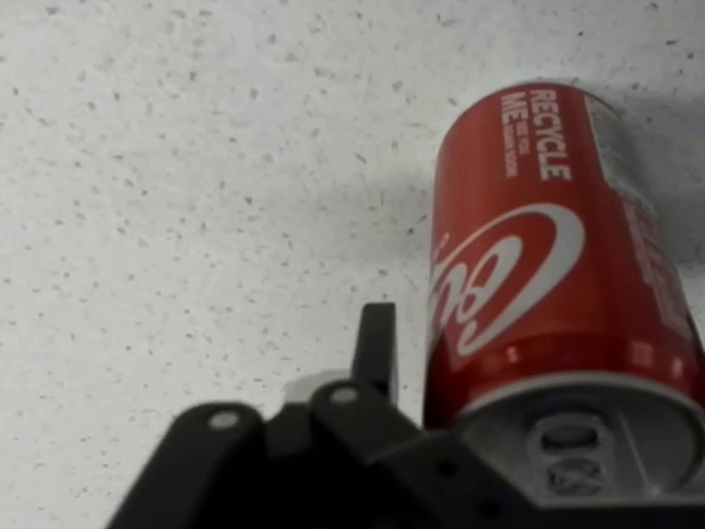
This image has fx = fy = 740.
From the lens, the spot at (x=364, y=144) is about 20.7 cm away.
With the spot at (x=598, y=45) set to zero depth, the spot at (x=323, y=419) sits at -6.3 cm.
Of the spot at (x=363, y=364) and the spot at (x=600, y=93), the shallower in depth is the spot at (x=363, y=364).
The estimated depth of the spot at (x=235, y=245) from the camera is 23.8 cm.
